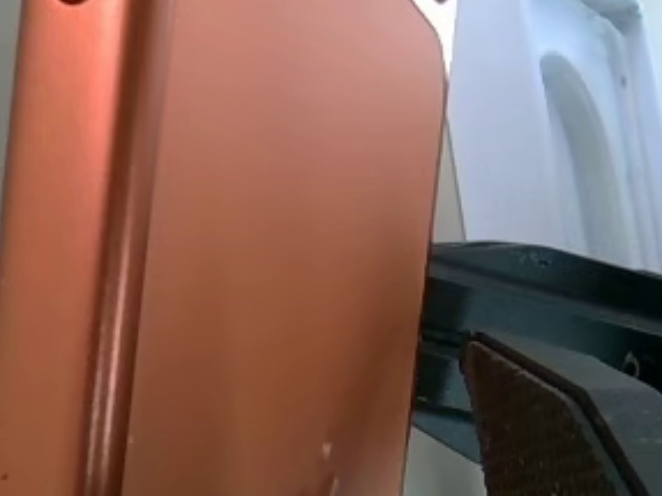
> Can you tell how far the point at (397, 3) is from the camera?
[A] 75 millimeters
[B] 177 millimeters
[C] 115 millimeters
[C] 115 millimeters
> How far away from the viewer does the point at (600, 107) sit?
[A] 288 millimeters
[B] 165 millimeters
[A] 288 millimeters
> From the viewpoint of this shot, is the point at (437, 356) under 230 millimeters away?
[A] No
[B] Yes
[B] Yes
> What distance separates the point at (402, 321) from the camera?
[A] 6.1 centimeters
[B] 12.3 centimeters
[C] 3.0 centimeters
[B] 12.3 centimeters
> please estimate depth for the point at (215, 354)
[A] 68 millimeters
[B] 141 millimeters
[A] 68 millimeters
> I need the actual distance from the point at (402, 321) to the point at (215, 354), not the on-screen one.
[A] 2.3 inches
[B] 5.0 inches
[A] 2.3 inches
